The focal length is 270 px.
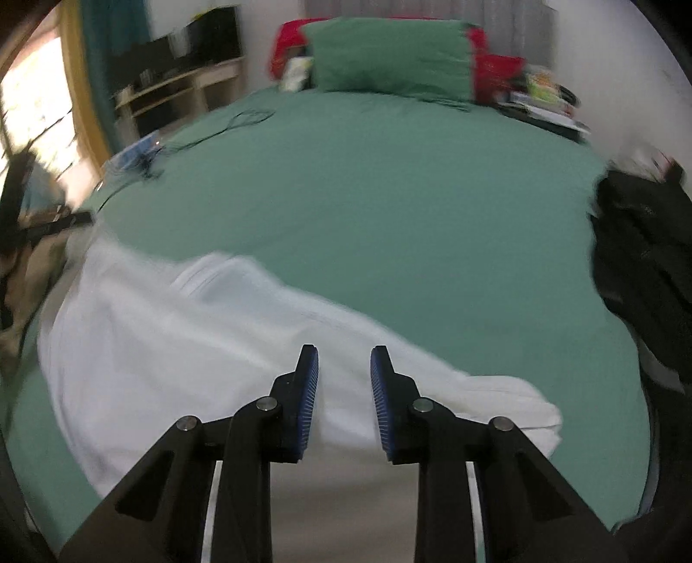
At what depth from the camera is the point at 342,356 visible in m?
0.160

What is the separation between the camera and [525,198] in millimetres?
304

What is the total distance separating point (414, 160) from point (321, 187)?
0.524 ft

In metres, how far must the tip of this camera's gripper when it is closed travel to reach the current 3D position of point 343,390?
0.028

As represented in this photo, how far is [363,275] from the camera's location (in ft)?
0.746

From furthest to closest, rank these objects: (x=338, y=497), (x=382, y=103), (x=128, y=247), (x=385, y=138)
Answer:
(x=382, y=103) → (x=385, y=138) → (x=128, y=247) → (x=338, y=497)

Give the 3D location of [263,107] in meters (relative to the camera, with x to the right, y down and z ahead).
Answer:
(-0.277, -0.616, 0.730)

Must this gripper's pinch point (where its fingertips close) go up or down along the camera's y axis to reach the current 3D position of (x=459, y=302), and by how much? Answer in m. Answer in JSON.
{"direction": "up", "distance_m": 0.024}

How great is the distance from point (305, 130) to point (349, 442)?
0.567 m

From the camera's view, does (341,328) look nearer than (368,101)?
Yes

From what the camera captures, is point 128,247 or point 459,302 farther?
point 128,247

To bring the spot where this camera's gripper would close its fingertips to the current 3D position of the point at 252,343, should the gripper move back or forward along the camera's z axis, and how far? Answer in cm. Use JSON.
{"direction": "forward", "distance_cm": 2.6}

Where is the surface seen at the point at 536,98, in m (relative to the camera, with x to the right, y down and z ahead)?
(0.719, -0.706, 0.605)

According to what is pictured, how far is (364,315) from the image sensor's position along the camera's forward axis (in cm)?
20.0

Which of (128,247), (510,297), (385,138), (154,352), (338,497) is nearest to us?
(338,497)

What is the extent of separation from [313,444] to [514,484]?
11.2 centimetres

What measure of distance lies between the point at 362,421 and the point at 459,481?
95 mm

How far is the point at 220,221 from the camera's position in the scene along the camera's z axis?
11.68 inches

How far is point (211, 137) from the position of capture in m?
0.563

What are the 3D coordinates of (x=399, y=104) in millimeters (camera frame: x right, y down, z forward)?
(168, -552, 651)

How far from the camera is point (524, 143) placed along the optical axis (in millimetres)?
466

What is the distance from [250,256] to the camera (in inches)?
9.94

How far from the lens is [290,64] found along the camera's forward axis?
0.877 m

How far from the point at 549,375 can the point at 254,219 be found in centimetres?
33.2

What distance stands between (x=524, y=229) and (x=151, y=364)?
39.6 cm

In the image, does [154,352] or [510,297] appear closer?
[154,352]

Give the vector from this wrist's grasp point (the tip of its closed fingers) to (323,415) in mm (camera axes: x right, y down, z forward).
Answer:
(-13, 35, 8)
